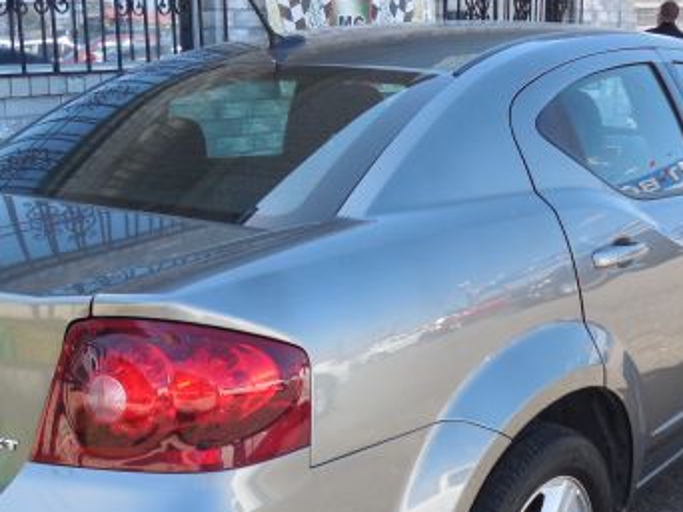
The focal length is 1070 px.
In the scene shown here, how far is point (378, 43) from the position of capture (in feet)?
10.1

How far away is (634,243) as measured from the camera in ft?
9.27

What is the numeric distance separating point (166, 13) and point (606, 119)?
3928 mm

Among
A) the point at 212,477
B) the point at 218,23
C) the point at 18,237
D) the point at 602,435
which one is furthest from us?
the point at 218,23

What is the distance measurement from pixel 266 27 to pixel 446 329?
1.39 m

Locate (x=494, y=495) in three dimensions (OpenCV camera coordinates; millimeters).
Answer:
(327, 510, 2254)

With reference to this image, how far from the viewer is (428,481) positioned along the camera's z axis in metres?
2.07

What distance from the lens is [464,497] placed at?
2138 mm

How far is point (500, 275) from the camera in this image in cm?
234

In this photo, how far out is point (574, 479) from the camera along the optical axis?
2556mm

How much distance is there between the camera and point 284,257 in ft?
6.57

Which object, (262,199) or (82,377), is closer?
(82,377)

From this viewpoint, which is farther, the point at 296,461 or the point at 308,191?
the point at 308,191

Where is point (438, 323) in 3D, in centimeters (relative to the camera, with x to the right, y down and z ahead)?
(20, 14, 214)

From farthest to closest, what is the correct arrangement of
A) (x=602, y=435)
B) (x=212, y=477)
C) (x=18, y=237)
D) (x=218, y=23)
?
(x=218, y=23) → (x=602, y=435) → (x=18, y=237) → (x=212, y=477)

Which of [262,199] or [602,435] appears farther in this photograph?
[602,435]

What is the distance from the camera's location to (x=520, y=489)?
90.2 inches

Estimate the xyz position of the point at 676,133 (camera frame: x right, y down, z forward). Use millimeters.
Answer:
(1073, -394, 3388)

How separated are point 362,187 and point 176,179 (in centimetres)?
52

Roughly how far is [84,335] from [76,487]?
0.25 meters

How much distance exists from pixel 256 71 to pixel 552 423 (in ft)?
4.18

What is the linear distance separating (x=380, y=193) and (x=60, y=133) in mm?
1141

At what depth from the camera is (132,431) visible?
1789 mm
